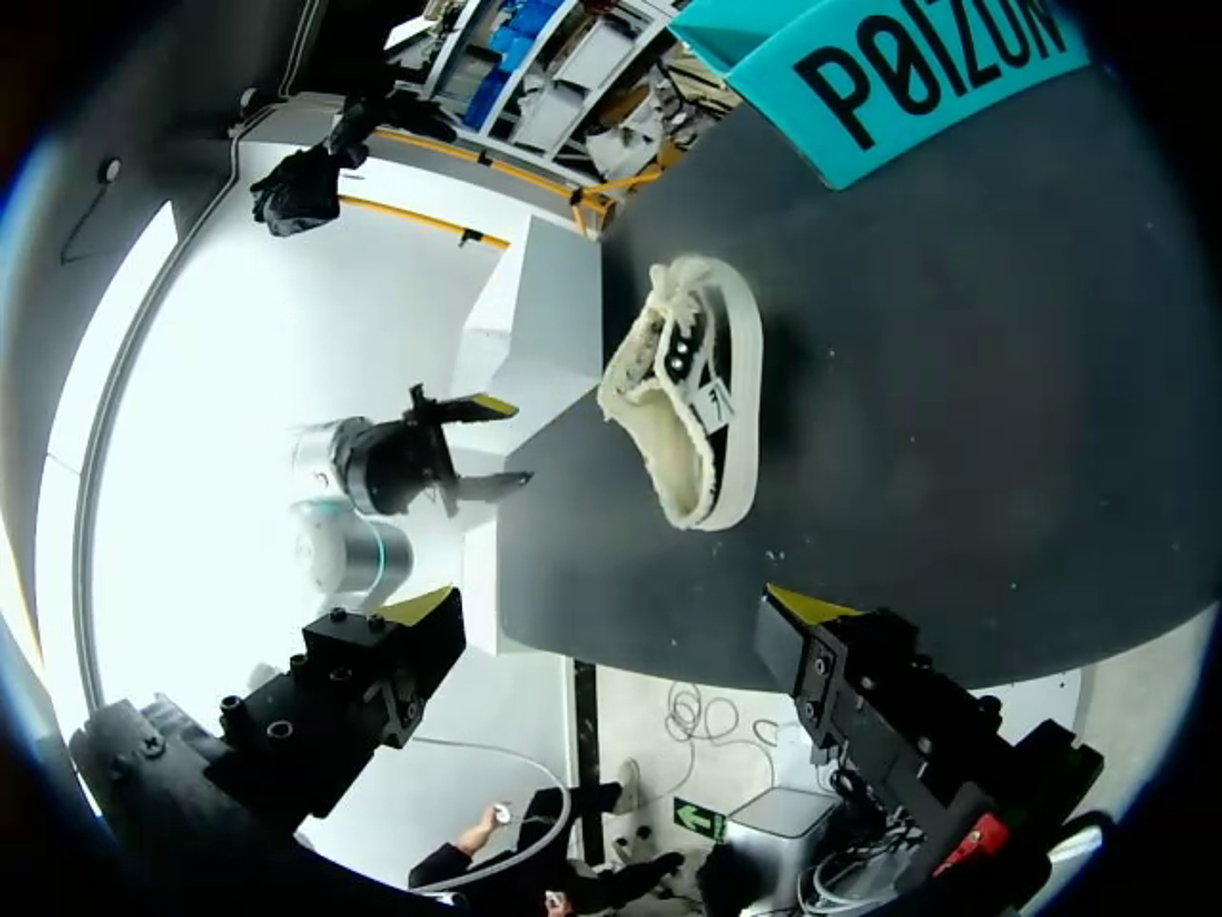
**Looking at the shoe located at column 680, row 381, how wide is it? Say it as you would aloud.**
fourteen centimetres

